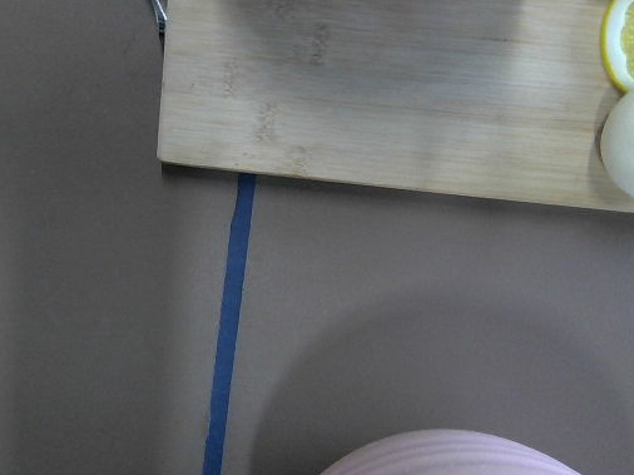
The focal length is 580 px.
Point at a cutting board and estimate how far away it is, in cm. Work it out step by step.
Position in the image: (461, 85)
Endpoints: (169, 17), (601, 63)
Size in pixels = √((601 − 169)² + (63 − 17)²) = 434 px
Actual size ≈ 19.9 cm
Distance from the camera = focal length × actual size / size in pixels = 580 × 19.9 / 434 = 26.6 cm
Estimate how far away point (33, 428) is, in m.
0.314
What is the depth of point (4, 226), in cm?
30.1
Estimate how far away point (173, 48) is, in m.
0.272
